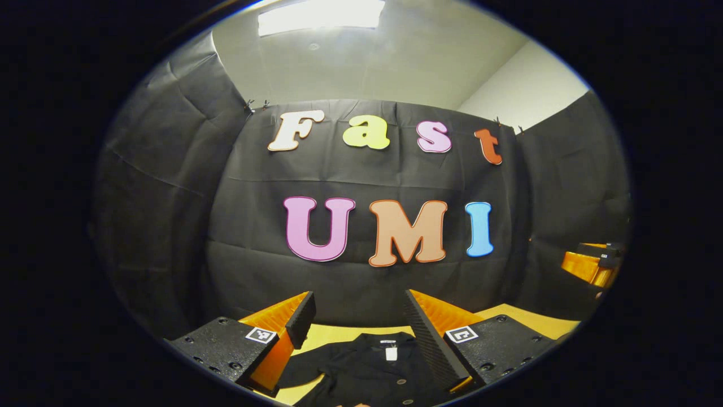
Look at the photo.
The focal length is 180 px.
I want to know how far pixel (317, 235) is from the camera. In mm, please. 685 millimeters
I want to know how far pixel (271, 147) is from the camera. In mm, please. 816 millimeters
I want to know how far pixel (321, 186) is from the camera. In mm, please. 731 millimeters
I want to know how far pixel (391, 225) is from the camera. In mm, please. 664 millimeters
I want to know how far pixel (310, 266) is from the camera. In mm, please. 643 millimeters
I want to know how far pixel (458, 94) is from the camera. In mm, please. 1687 millimeters
